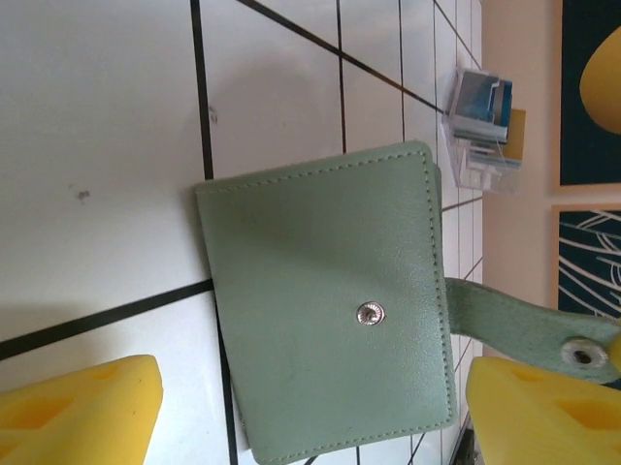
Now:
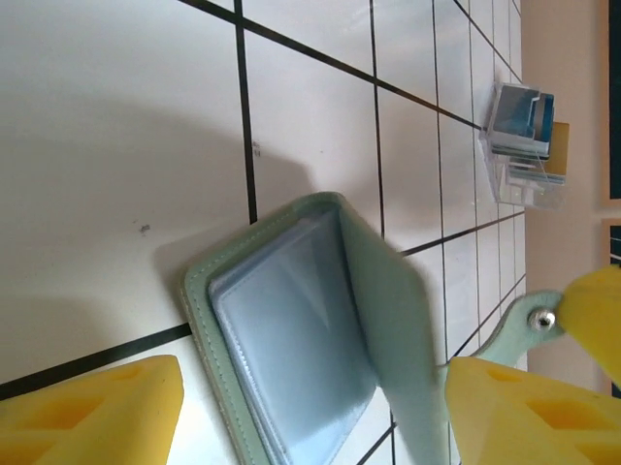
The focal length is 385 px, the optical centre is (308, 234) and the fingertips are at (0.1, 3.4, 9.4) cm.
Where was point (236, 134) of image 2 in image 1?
[189, 95]
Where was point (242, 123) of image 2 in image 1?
[196, 85]
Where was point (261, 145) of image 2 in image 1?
[218, 110]
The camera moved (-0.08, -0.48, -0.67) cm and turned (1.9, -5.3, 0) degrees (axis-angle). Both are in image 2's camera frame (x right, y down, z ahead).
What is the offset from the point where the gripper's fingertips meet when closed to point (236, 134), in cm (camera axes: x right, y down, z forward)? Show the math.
Same point in image 1: (189, 95)
Lens distortion: small
Without the rotation = (189, 95) rotated by (-1.9, 5.3, 0) degrees = (228, 112)
Shift in y = 112 - 134 = -22 px
Pixels from centre = 112 - 234 = -122 px
Depth = (focal length * move down - pixels from centre * move ahead) / shift = (385 * (-0.48) - (-122) * (-0.67)) / (-22) = (-184.8 - 81.74) / (-22) = -266.54 / (-22) = 12.1 cm
Right of the camera = (x - centre x) * depth / focal length = (236 - 308) * 12.1 / 385 = -2.3 cm
Down from the camera = (y - centre y) * depth / focal length = (134 - 234) * 12.1 / 385 = -3.1 cm
From the fingertips = (right, down, depth) - fingertips = (-2.3, -3.1, 12.1) - (0.1, 3.4, 9.4) = (-2.4, -6.5, 2.7) cm
Would the fingertips close on that exact spot? no
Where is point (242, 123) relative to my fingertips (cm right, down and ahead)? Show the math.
Same point in image 1: (196, 85)
Lens distortion: small
Without the rotation = (196, 85) rotated by (-1.9, 5.3, 0) degrees = (235, 103)
Shift in y = 103 - 123 = -20 px
Pixels from centre = 103 - 234 = -131 px
Depth = (focal length * move down - pixels from centre * move ahead) / shift = (385 * (-0.48) - (-131) * (-0.67)) / (-20) = (-184.8 - 87.77) / (-20) = -272.57 / (-20) = 13.6 cm
Right of the camera = (x - centre x) * depth / focal length = (242 - 308) * 13.6 / 385 = -2.3 cm
Down from the camera = (y - centre y) * depth / focal length = (123 - 234) * 13.6 / 385 = -3.9 cm
From the fingertips = (right, down, depth) - fingertips = (-2.3, -3.9, 13.6) - (0.1, 3.4, 9.4) = (-2.4, -7.3, 4.2) cm
Would the fingertips close on that exact spot? no
